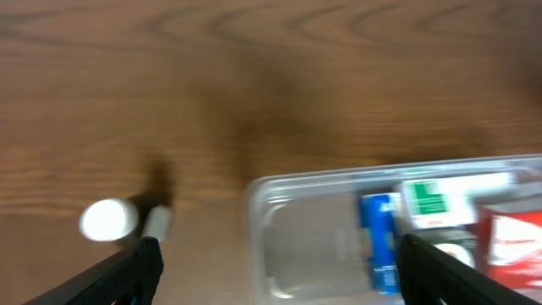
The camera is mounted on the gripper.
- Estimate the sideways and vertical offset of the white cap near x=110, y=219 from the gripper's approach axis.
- 0.119 m left, then 0.059 m down
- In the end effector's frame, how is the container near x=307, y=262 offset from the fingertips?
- 0.039 m right, then 0.172 m down, then 0.151 m forward
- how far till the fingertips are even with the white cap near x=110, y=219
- 0.087 m
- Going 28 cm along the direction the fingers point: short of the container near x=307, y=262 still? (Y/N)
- N
